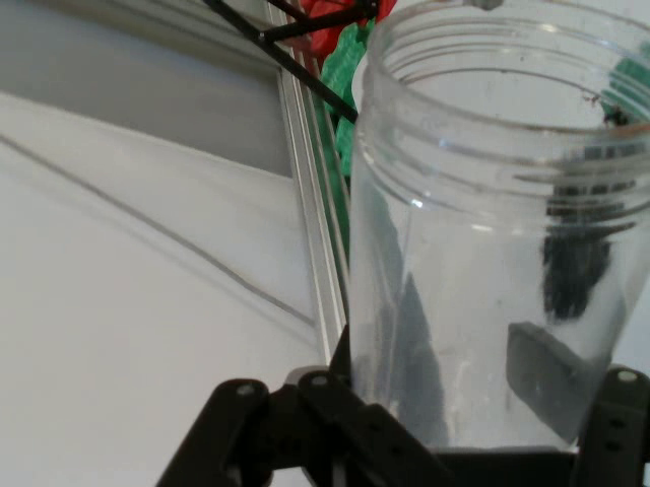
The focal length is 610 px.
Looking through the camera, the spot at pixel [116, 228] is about 74.6 cm away.
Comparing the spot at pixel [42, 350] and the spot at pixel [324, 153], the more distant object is the spot at pixel [324, 153].
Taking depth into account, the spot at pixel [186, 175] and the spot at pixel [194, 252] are 14.0 cm apart.
